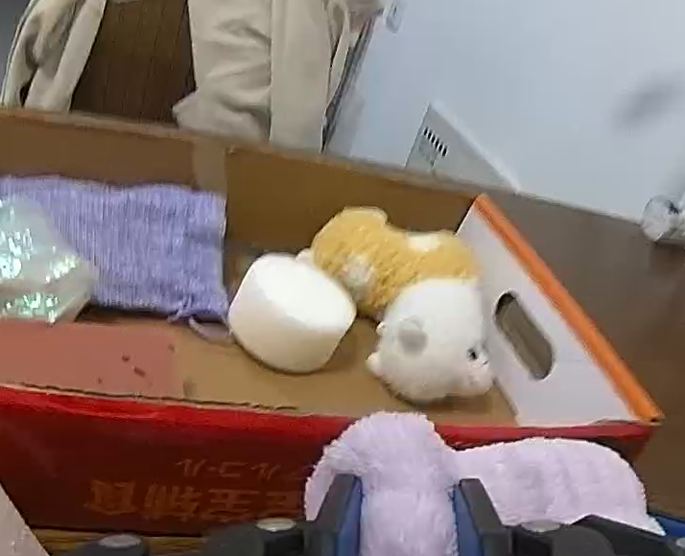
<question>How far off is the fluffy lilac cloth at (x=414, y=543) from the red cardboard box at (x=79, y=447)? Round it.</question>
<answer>roughly 13 centimetres</answer>
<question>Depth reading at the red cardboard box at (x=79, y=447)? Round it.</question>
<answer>I'd say 22 centimetres.</answer>
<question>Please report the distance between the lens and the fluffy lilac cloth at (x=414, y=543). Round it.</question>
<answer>13 centimetres or so.</answer>
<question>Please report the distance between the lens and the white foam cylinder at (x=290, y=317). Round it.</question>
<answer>It's 35 centimetres away.</answer>
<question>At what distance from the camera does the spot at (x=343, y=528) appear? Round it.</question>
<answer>That's 12 centimetres.</answer>
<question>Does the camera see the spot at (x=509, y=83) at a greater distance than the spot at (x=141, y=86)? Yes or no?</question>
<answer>Yes</answer>
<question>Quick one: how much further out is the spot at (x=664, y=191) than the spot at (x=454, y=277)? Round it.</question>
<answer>It's 53 centimetres deeper.</answer>
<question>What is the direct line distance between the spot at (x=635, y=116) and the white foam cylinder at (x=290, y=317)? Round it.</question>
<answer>83 centimetres or so.</answer>
